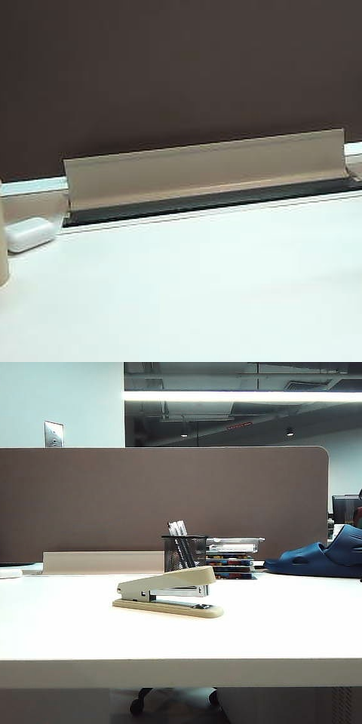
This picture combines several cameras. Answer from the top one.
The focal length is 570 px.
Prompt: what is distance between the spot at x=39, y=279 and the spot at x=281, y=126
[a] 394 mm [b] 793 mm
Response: a

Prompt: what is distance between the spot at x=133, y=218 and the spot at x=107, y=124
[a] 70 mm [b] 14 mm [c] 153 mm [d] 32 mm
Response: c

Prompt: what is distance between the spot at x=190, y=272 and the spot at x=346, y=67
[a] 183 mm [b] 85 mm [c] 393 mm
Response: c

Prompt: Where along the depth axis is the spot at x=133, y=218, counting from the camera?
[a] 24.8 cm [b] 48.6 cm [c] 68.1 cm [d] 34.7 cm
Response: c

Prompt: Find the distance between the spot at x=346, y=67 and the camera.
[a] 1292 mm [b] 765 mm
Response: b

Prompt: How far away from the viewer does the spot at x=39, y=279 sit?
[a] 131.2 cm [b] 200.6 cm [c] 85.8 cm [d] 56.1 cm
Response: d

